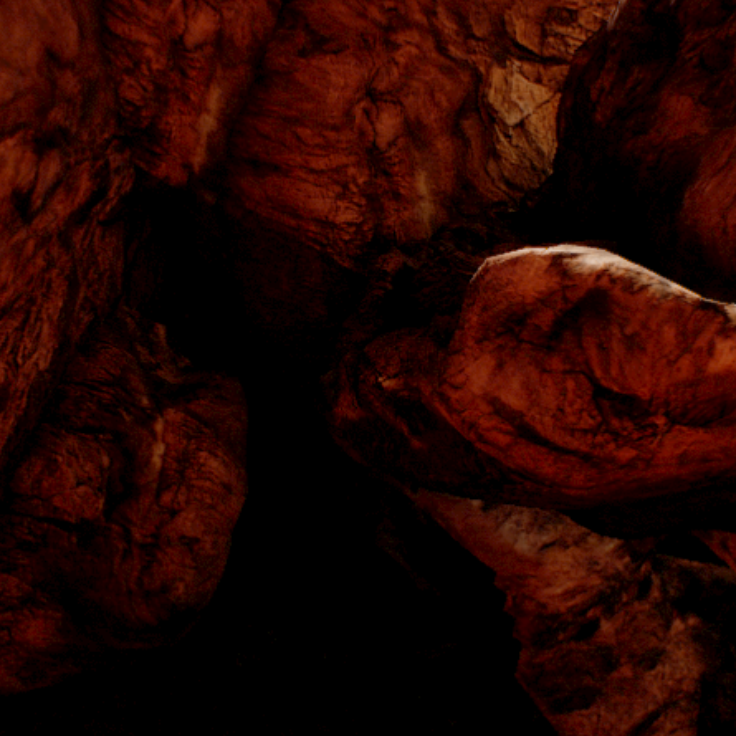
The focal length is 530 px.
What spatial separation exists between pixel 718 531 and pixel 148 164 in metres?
16.0

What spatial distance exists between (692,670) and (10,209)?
1632 centimetres

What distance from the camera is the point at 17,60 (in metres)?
8.49

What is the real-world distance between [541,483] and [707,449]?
2385mm

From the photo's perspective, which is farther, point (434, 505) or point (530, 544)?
point (434, 505)

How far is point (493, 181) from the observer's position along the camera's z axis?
1460 cm

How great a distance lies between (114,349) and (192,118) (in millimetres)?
6333

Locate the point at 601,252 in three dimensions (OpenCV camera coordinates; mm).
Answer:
(2850, -1445, 6464)

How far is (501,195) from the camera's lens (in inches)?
582

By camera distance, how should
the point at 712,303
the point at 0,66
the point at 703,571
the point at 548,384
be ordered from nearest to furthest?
the point at 712,303 < the point at 548,384 < the point at 0,66 < the point at 703,571

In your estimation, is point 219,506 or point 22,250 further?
point 219,506

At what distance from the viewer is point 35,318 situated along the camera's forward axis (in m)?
10.9

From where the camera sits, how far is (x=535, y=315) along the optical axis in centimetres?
670

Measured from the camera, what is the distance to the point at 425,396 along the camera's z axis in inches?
346

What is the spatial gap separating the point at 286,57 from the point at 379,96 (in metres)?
2.60

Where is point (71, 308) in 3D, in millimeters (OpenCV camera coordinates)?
(-7002, -1445, 12207)

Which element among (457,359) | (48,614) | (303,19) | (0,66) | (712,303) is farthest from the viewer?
(303,19)

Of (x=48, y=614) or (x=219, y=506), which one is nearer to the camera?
(x=48, y=614)

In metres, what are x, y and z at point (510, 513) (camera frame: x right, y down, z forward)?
(3.39, 3.41, 13.21)

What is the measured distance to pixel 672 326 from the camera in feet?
18.4

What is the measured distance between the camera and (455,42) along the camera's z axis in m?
12.8

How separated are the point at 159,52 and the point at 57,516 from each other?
10.9m

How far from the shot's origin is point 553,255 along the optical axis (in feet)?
21.0
